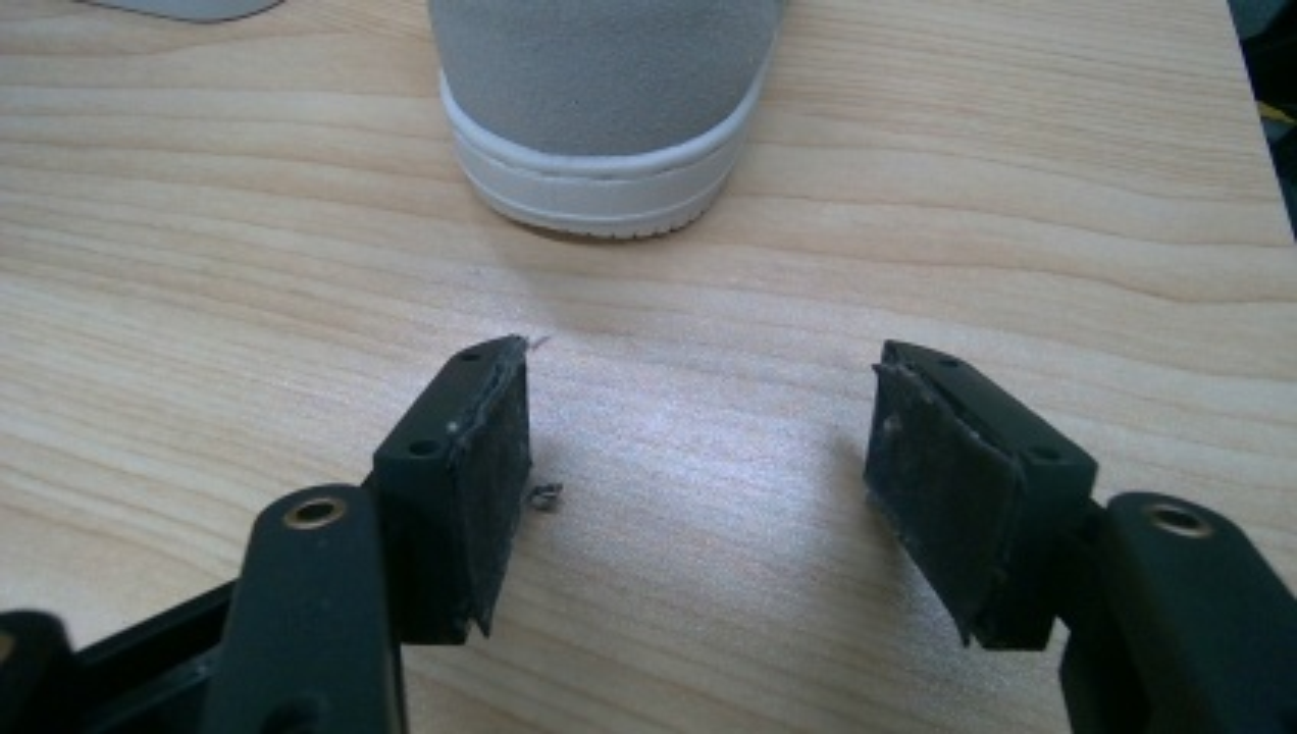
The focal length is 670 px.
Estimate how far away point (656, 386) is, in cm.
11.5
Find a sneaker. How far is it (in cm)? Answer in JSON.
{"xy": [601, 90], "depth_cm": 10.0}
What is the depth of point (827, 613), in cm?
9.7
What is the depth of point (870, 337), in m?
0.121
